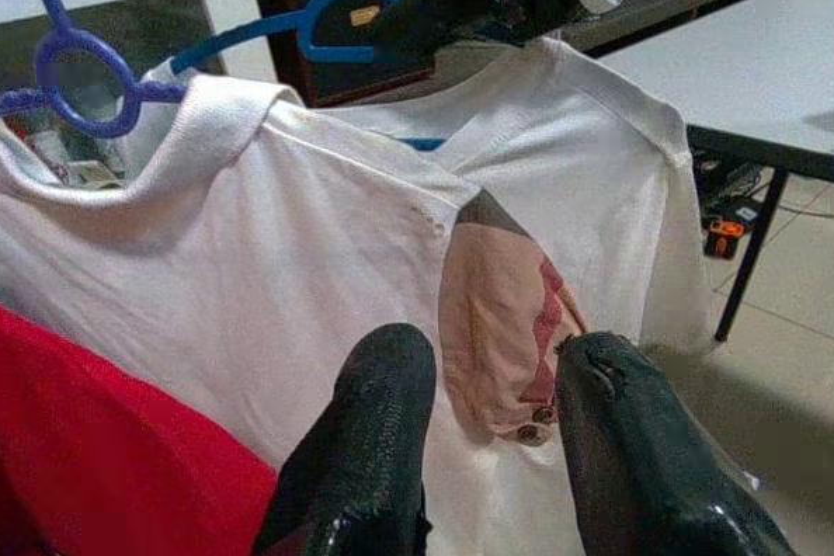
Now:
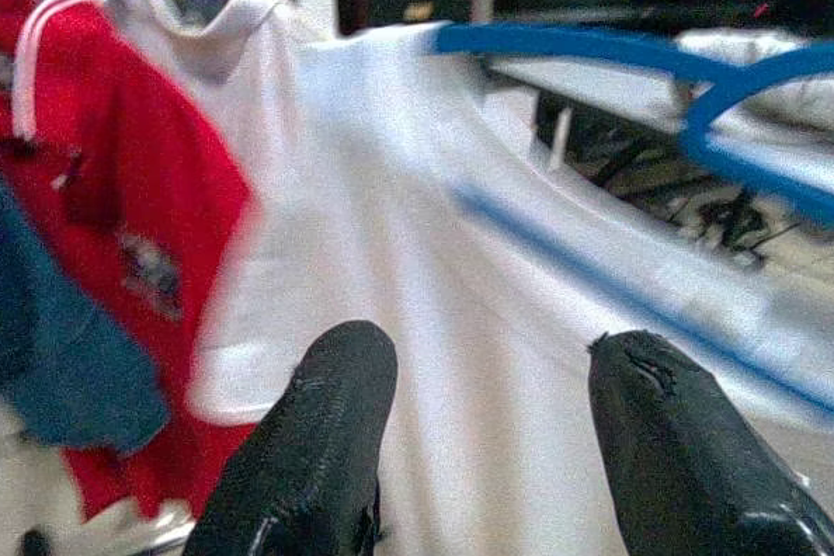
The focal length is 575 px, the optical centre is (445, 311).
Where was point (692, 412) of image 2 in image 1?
on the gripper
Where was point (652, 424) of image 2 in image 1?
on the gripper
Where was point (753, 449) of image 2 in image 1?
on the gripper
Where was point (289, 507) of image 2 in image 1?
on the gripper
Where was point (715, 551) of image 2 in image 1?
on the gripper
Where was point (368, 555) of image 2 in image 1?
on the gripper
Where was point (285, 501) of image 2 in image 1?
on the gripper
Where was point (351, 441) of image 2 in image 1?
on the gripper
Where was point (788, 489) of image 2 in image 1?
on the gripper
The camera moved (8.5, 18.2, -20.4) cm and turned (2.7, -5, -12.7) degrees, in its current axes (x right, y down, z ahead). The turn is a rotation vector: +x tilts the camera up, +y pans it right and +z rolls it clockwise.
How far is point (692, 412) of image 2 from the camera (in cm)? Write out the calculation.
Same point in image 1: it moves with the camera, so can't triangulate
Depth ~ 7.2 cm
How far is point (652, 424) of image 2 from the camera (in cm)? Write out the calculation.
Same point in image 1: it moves with the camera, so can't triangulate
Depth ~ 7.4 cm
